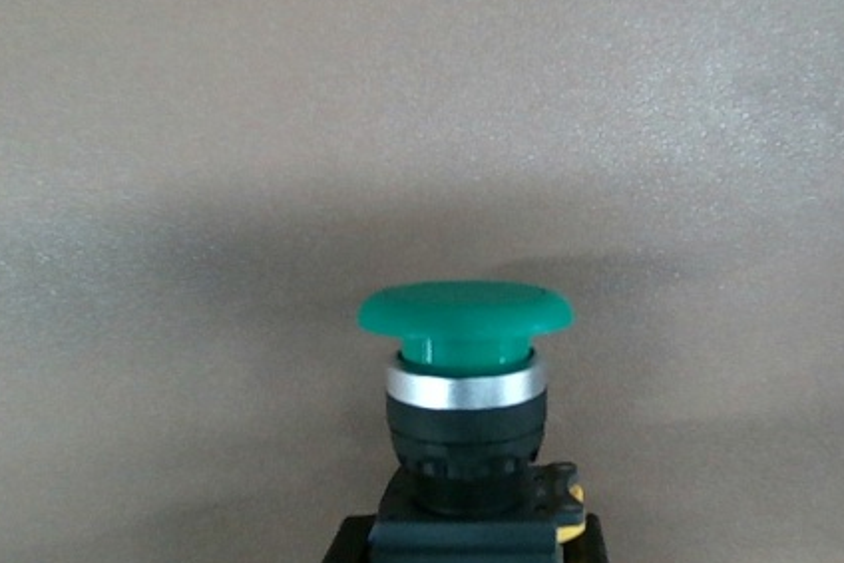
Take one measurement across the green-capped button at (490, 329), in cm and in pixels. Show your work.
True span ≈ 3.4 cm
Edges: (367, 329), (560, 329)
Span in the image = 560 - 367 = 193 px
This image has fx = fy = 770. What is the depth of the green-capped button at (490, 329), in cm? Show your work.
Distance from the camera = focal length · true span / span in the image = 770 · 3.4 / 193 = 13.6 cm
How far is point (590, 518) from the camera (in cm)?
15.5
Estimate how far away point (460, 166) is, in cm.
16.6
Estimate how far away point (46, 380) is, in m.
0.17
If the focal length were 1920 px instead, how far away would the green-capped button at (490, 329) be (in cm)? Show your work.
Distance from the camera = focal length · true span / span in the image = 1920 · 3.4 / 193 = 33.8 cm
